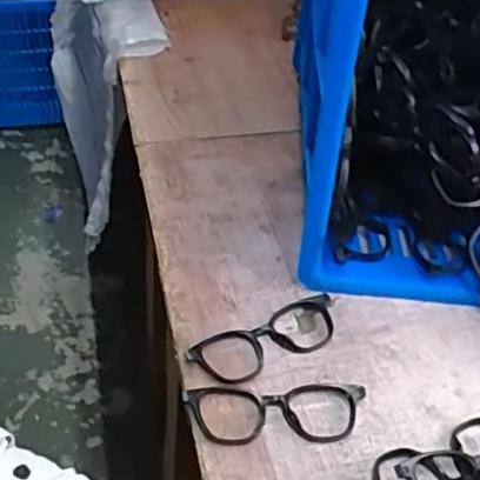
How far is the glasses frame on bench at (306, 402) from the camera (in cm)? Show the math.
Endpoints: (182, 401), (365, 396)
Physical size: about 14.1 cm
Size in pixels = sqrt((365 - 182)^2 + (401 - 396)^2) = 183 px
Focal length: about 700 px
Distance = focal length * physical size / size in pixels = 700 * 14.1 / 183 = 53.9 cm
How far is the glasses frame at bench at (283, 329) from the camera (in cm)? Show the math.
Endpoints: (186, 362), (332, 301)
Physical size: about 13.3 cm
Size in pixels = sqrt((332 - 186)^2 + (362 - 301)^2) = 158 px
Distance = focal length * physical size / size in pixels = 700 * 13.3 / 158 = 58.9 cm
